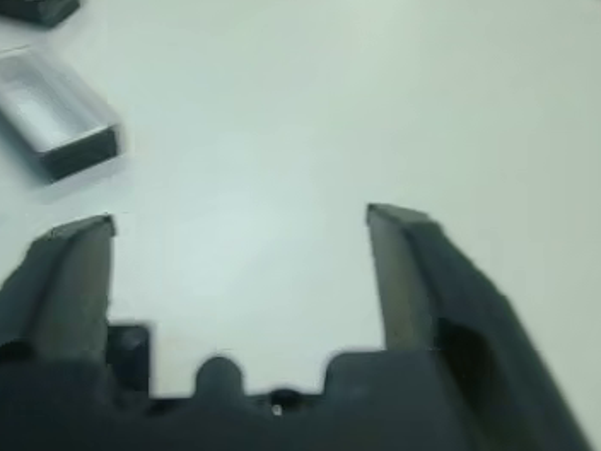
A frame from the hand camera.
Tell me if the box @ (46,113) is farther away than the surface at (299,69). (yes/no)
No

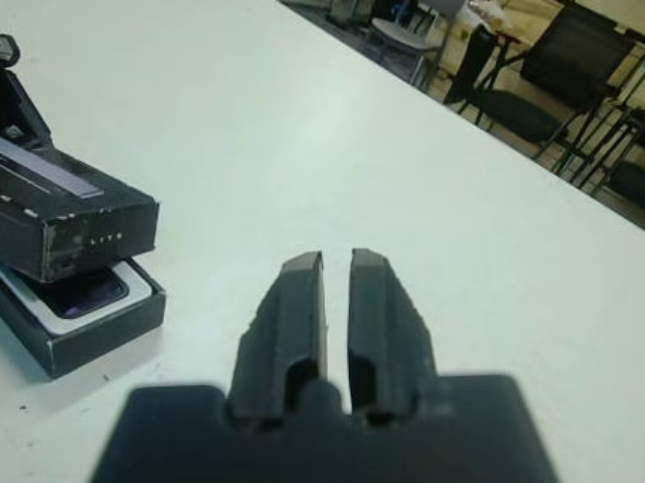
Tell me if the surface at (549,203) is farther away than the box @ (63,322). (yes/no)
Yes

